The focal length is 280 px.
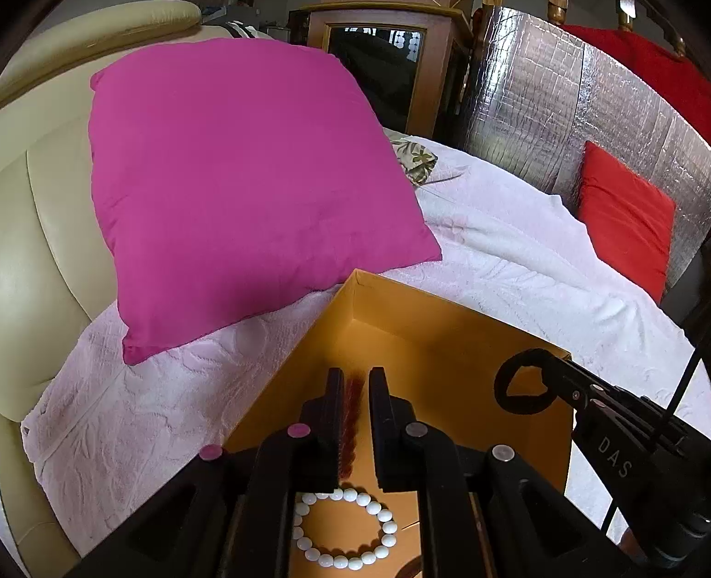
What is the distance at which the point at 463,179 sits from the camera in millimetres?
439

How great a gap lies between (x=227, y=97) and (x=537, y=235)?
0.487 metres

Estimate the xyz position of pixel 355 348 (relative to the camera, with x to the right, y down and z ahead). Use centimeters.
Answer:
(0.0, 5.2, 24.4)

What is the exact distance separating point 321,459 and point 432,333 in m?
0.187

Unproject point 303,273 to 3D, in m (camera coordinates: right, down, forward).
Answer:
(-0.046, -0.014, 0.247)

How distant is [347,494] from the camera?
14.7cm

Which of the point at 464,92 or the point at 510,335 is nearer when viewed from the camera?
the point at 510,335

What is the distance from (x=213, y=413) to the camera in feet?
0.608

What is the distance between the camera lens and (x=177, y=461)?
152 millimetres

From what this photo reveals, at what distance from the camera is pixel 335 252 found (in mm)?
262

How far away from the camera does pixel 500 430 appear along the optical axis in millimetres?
190

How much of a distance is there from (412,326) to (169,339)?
21.7 cm

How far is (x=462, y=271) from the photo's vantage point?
36.3cm

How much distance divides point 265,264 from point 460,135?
853mm

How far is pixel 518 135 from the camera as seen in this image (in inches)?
26.93

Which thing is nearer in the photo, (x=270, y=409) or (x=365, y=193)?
(x=270, y=409)
